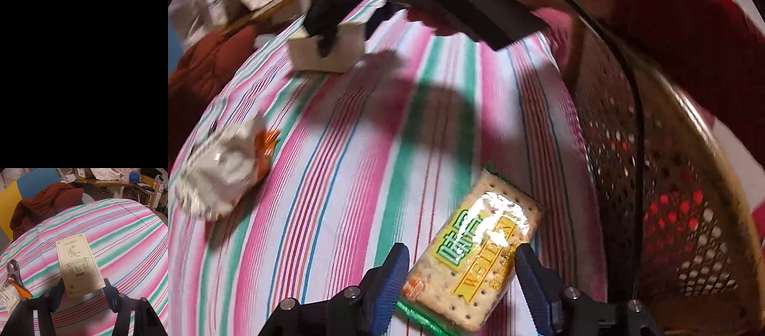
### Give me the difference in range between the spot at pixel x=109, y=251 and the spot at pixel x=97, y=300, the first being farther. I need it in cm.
4.7

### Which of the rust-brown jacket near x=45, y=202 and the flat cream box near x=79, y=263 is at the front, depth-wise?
flat cream box

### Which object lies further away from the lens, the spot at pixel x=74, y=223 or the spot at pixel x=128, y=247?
spot at pixel x=74, y=223

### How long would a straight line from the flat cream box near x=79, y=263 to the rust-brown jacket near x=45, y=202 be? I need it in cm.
30.1

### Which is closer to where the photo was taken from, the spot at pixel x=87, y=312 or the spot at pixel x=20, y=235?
spot at pixel x=87, y=312

